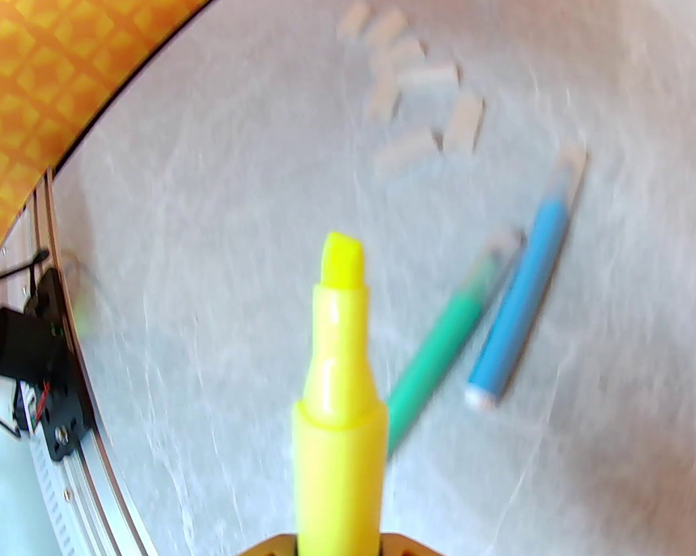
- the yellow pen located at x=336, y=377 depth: 6.8 centimeters
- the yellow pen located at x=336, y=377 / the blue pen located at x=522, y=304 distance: 13.9 centimeters
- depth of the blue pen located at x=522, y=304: 18.3 centimeters
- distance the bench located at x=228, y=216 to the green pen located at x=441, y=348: 17.2 centimeters
